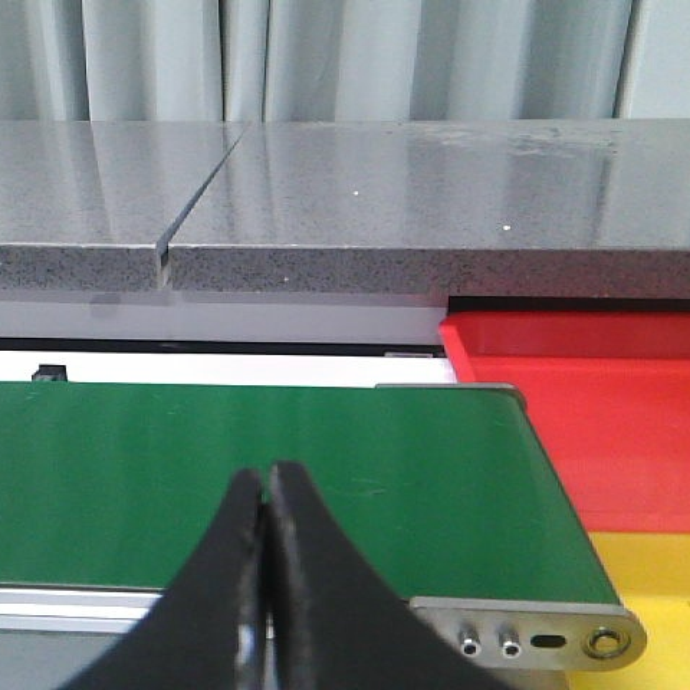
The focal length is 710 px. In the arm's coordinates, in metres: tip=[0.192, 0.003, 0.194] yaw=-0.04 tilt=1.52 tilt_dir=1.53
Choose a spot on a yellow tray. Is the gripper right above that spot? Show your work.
Yellow tray: at (667, 605)
Where the gripper would land: below the image
Offset right in the image: about 0.181 m
Offset up in the image: about 0.165 m
Image right, in the arm's axes = (cos(yaw), sin(yaw)) = (cos(-0.04), sin(-0.04)) = (0.999, -0.040)
Image up, in the arm's axes = (-sin(yaw), cos(yaw)) = (0.040, 0.999)
Move = offset right * image right + offset up * image up = 0.181 * (0.999, -0.040) + 0.165 * (0.040, 0.999) = (0.187, 0.158) m
Target = tip + move = (0.192, 0.003) + (0.187, 0.158) = (0.379, 0.161) m
Distance to move = sqrt(0.187^2 + 0.158^2) = 0.245 m
Lined up (within 0.02 m)? 0.245 >= 0.02, so no
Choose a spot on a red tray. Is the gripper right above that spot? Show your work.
Red tray: at (611, 417)
Where the gripper would land: below the image
Offset right in the image: about 0.227 m
Offset up in the image: about 0.331 m
Image right, in the arm's axes = (cos(yaw), sin(yaw)) = (cos(-0.04), sin(-0.04)) = (0.999, -0.040)
Image up, in the arm's axes = (-sin(yaw), cos(yaw)) = (0.040, 0.999)
Move = offset right * image right + offset up * image up = 0.227 * (0.999, -0.040) + 0.331 * (0.040, 0.999) = (0.240, 0.322) m
Target = tip + move = (0.192, 0.003) + (0.240, 0.322) = (0.432, 0.325) m
Distance to move = sqrt(0.240^2 + 0.322^2) = 0.402 m
Lined up (within 0.02 m)? 0.402 >= 0.02, so no
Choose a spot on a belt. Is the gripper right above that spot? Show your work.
Belt: at (137, 475)
Where the gripper would land: below the image
Offset right in the image: about -0.065 m
Offset up in the image: about 0.176 m
Image right, in the arm's axes = (cos(yaw), sin(yaw)) = (cos(-0.04), sin(-0.04)) = (0.999, -0.040)
Image up, in the arm's axes = (-sin(yaw), cos(yaw)) = (0.040, 0.999)
Move = offset right * image right + offset up * image up = -0.065 * (0.999, -0.040) + 0.176 * (0.040, 0.999) = (-0.058, 0.178) m
Target = tip + move = (0.192, 0.003) + (-0.058, 0.178) = (0.134, 0.181) m
Distance to move = sqrt((-0.058)^2 + 0.178^2) = 0.187 m
Lined up (within 0.02 m)? 0.187 >= 0.02, so no
